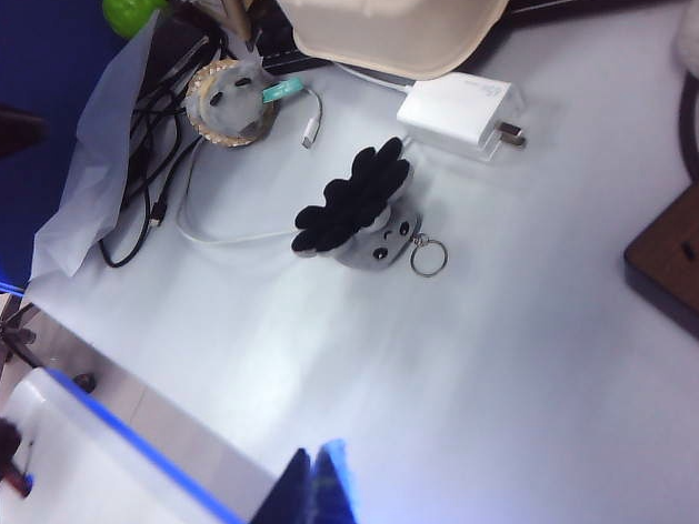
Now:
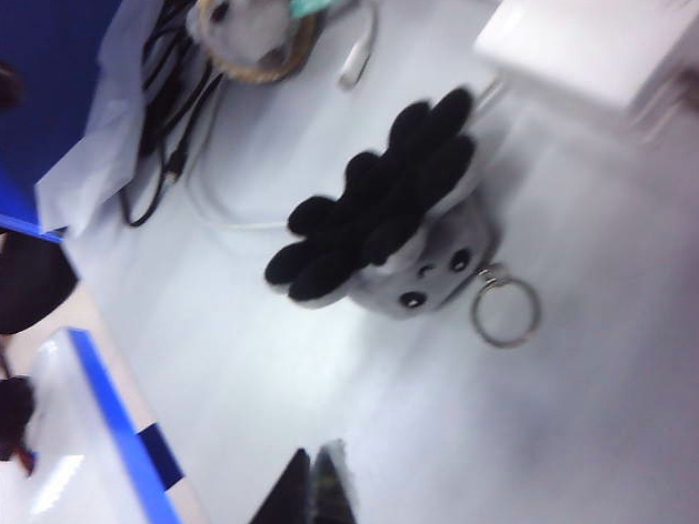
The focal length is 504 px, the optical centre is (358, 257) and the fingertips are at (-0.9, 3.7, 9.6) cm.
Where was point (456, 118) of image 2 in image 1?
[394, 152]
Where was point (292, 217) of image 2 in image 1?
[297, 218]
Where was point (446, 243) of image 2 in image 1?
[397, 218]
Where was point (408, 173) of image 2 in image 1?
[372, 181]
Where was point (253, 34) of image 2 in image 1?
[238, 113]
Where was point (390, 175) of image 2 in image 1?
[359, 185]
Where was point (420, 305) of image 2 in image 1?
[384, 258]
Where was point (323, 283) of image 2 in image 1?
[338, 240]
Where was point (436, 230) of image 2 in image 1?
[392, 209]
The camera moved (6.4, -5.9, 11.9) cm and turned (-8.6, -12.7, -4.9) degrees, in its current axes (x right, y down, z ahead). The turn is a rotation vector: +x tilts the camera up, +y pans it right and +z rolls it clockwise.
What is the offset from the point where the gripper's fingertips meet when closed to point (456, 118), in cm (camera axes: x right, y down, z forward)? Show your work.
Match in image 1: (394, 152)
Lens distortion: small
Without the rotation = (394, 152) rotated by (8.6, 12.7, 4.9) degrees = (528, 72)
Disparity in x = 528 - 456 = 72 px
Pixels from centre = 528 - 358 = 170 px
Depth = (focal length * move right - pixels from centre * move ahead) / disparity = (504 * 6.4 - 170 * 11.9) / 72 = (3225.6 - 2023) / 72 = 1202.6 / 72 = 16.7 cm
Right of the camera = (x - centre x) * depth / focal length = (456 - 358) * 16.7 / 504 = 3.2 cm
Down from the camera = (y - centre y) * depth / focal length = (118 - 257) * 16.7 / 504 = -4.6 cm
Offset = (right, down, depth) - fingertips = (3.2, -4.6, 16.7) - (-0.9, 3.7, 9.6) = (4.1, -8.3, 7.1) cm
Would closing now pinch that exact spot? no
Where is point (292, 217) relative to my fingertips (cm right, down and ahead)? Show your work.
Match in image 1: (297, 218)
Lens distortion: small
Without the rotation = (297, 218) rotated by (8.6, 12.7, 4.9) degrees = (416, 140)
Disparity in x = 416 - 292 = 124 px
Pixels from centre = 416 - 358 = 58 px
Depth = (focal length * move right - pixels from centre * move ahead) / disparity = (504 * 6.4 - 58 * 11.9) / 124 = (3225.6 - 690.2) / 124 = 2535.4 / 124 = 20.4 cm
Right of the camera = (x - centre x) * depth / focal length = (292 - 358) * 20.4 / 504 = -2.7 cm
Down from the camera = (y - centre y) * depth / focal length = (217 - 257) * 20.4 / 504 = -1.6 cm
Offset = (right, down, depth) - fingertips = (-2.7, -1.6, 20.4) - (-0.9, 3.7, 9.6) = (-1.8, -5.3, 10.8) cm
Would closing now pinch that exact spot? no
